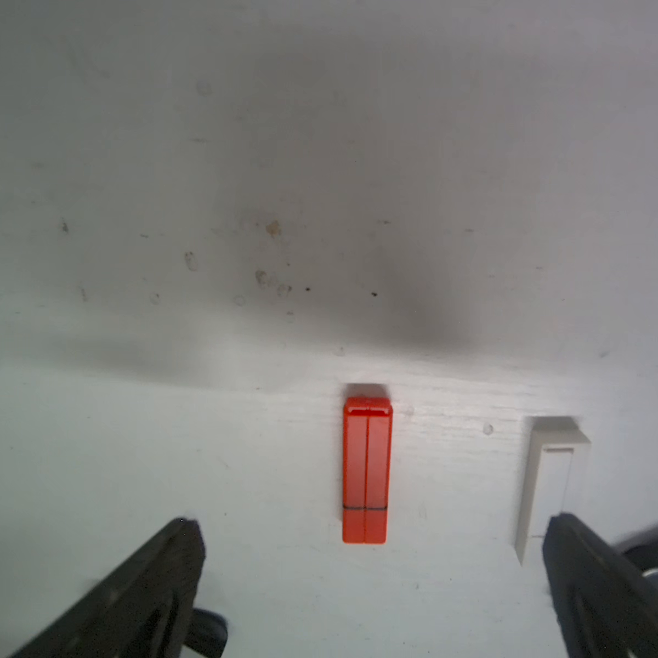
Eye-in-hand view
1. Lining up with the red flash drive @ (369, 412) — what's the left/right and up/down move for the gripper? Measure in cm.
0.3 centimetres left and 0.7 centimetres up to line up with the red flash drive.
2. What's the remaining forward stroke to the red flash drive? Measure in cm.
That'd be 3.6 centimetres.
